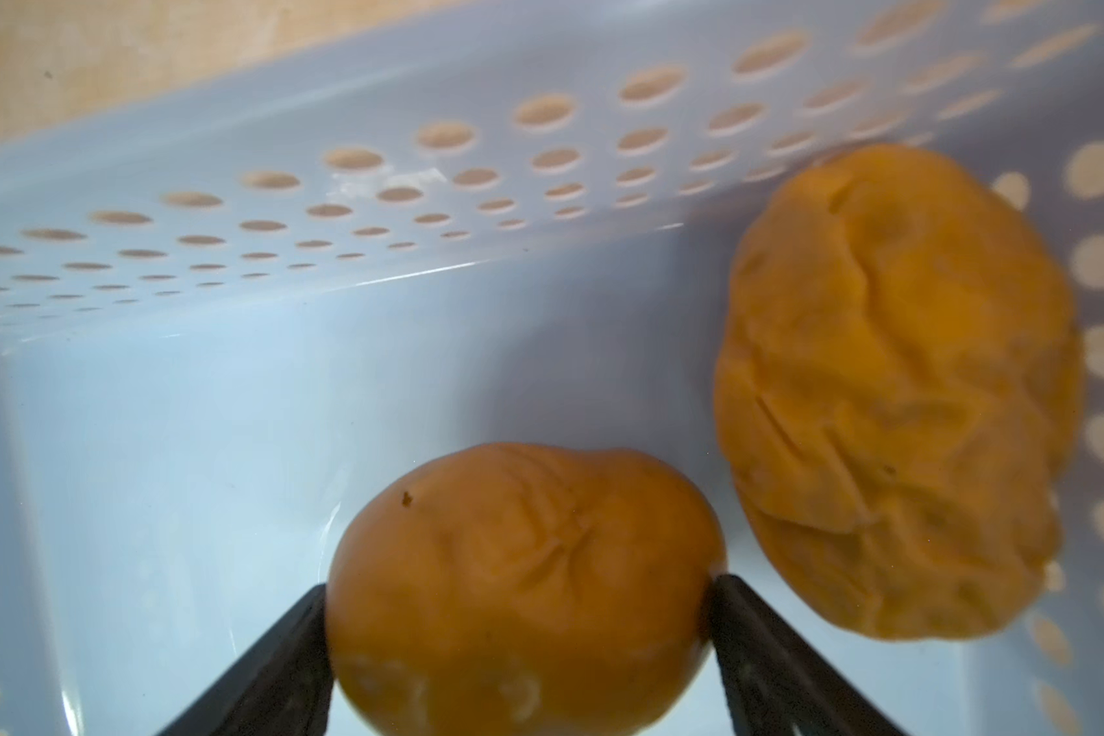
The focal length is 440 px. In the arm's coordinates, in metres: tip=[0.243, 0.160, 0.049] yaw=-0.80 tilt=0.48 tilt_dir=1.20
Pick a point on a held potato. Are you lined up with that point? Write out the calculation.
Held potato: at (521, 564)
Where the gripper would land: (530, 607)
Offset right in the image ≈ 0.002 m
Offset up in the image ≈ 0.018 m
Image right, in the arm's axes = (cos(yaw), sin(yaw)) = (cos(-0.80), sin(-0.80)) = (0.697, -0.717)
Image up, in the arm's axes = (-sin(yaw), cos(yaw)) = (0.717, 0.697)
Move = offset right × image right + offset up × image up = 0.002 × (0.697, -0.717) + 0.018 × (0.717, 0.697) = (0.014, 0.011) m
New position = tip + move = (0.243, 0.160) + (0.014, 0.011) = (0.257, 0.171) m
Distance to move = √(0.014² + 0.011²) = 0.018 m
Lined up (within 0.02 m)? 0.018 < 0.02, so yes
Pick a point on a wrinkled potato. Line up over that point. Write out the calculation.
Wrinkled potato: at (890, 402)
Where the gripper would land: (530, 607)
Offset right in the image ≈ 0.062 m
Offset up in the image ≈ 0.046 m
Image right, in the arm's axes = (cos(yaw), sin(yaw)) = (cos(-0.80), sin(-0.80)) = (0.697, -0.717)
Image up, in the arm's axes = (-sin(yaw), cos(yaw)) = (0.717, 0.697)
Move = offset right × image right + offset up × image up = 0.062 × (0.697, -0.717) + 0.046 × (0.717, 0.697) = (0.076, -0.012) m
New position = tip + move = (0.243, 0.160) + (0.076, -0.012) = (0.319, 0.148) m
Distance to move = √(0.076² + (-0.012)²) = 0.077 m
Lined up to begin with (within 0.02 m)? 0.077 ≥ 0.02, so no
